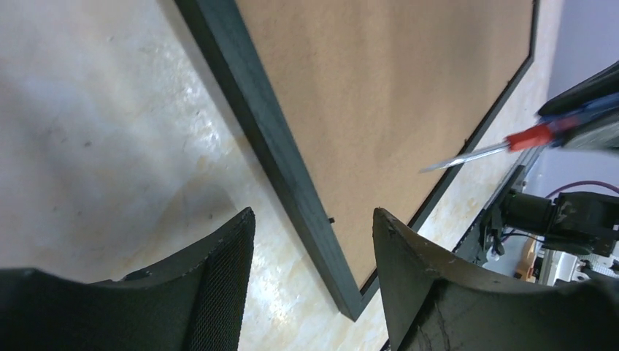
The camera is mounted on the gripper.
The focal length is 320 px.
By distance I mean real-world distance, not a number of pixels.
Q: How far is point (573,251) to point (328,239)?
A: About 44.9 cm.
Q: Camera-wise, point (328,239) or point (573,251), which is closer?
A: Point (328,239).
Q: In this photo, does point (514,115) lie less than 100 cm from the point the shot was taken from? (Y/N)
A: Y.
